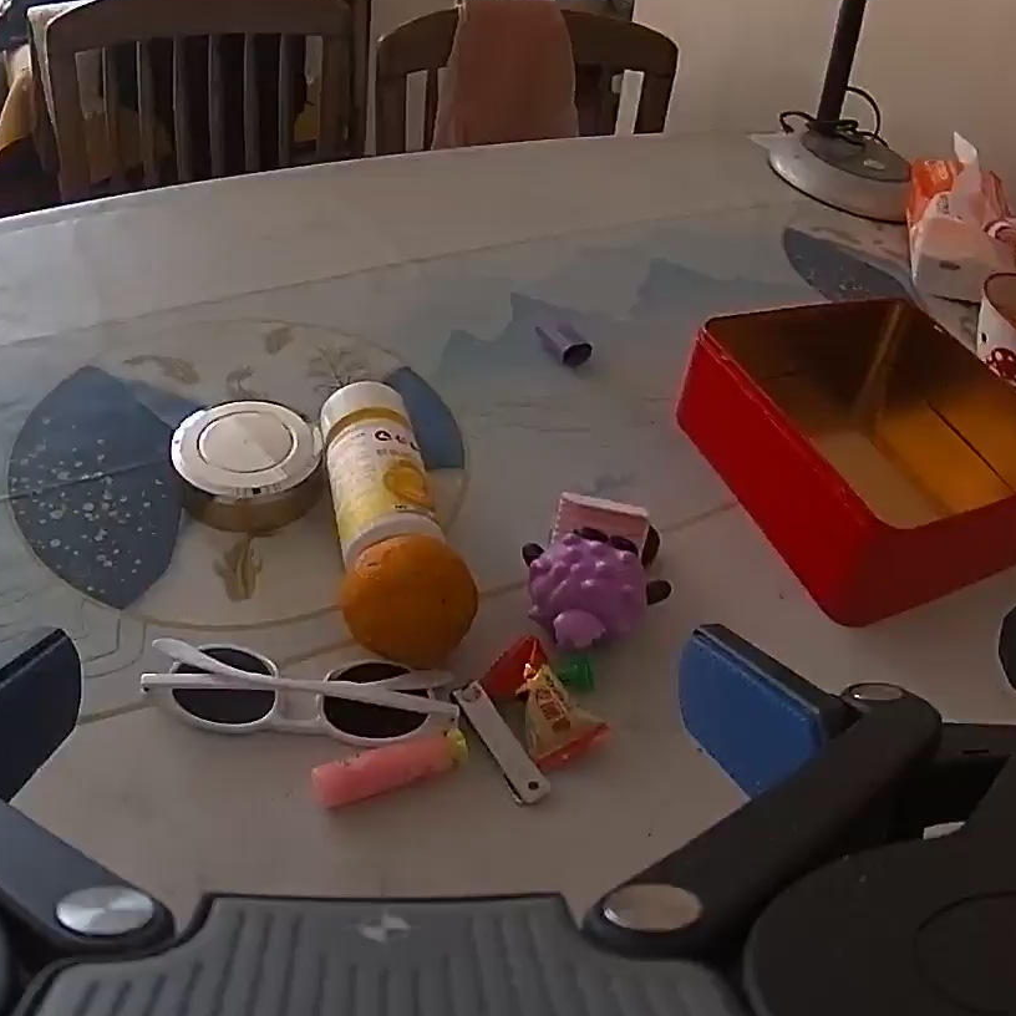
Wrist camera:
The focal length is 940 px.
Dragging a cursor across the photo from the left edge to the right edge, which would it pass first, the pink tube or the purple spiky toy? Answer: the pink tube
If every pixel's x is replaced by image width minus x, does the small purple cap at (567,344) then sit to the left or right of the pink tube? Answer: left
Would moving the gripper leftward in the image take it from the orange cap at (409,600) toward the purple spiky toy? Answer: no
